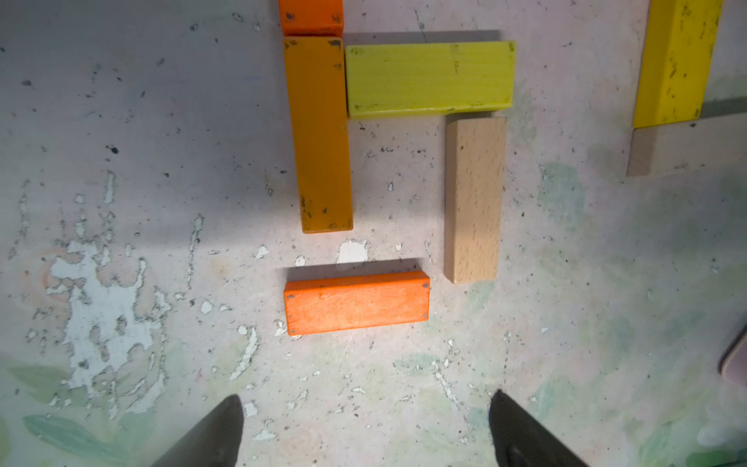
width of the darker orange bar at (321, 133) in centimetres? It's about 2.8 cm across.
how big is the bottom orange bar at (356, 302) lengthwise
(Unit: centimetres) 8.8 cm or so.
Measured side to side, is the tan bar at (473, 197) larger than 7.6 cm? No.
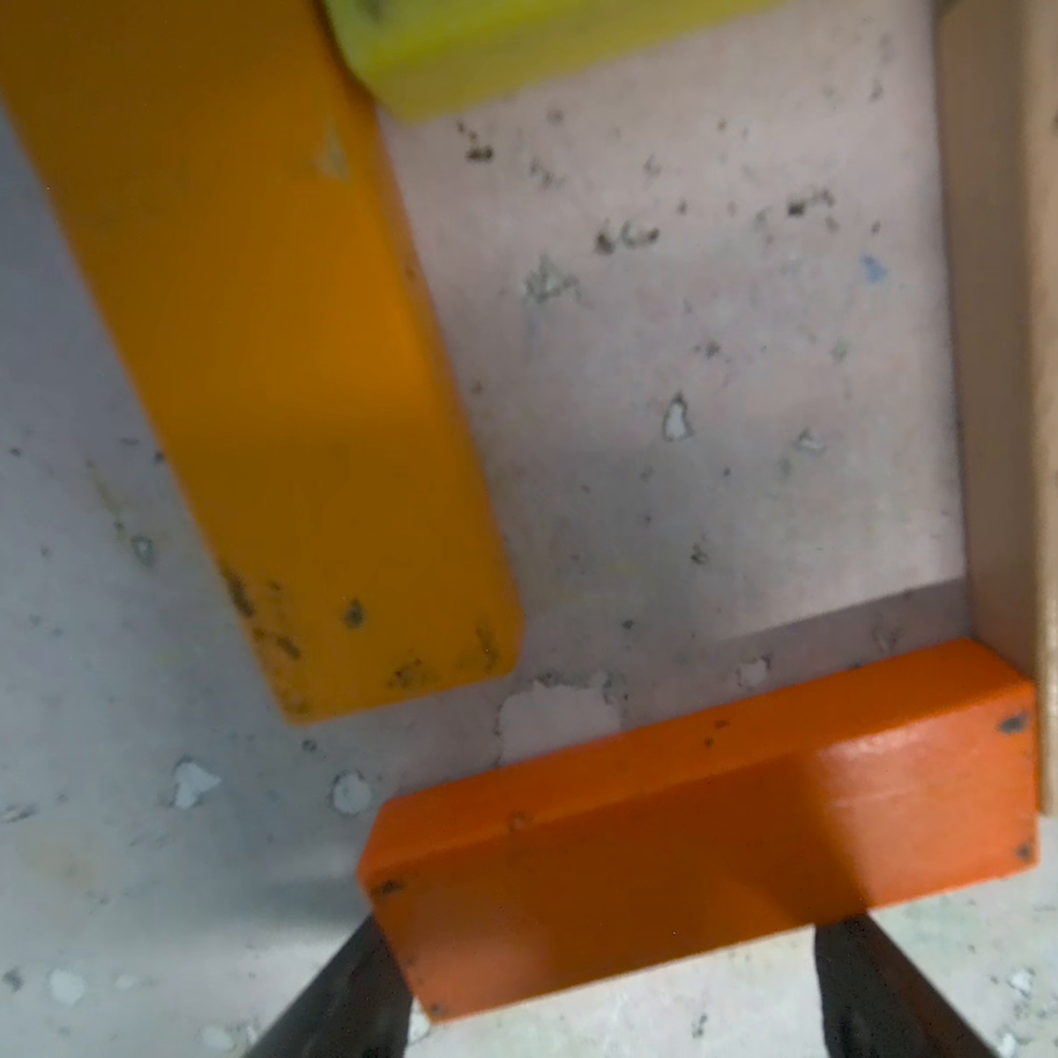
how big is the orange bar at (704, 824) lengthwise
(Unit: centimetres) 8.8 cm or so.
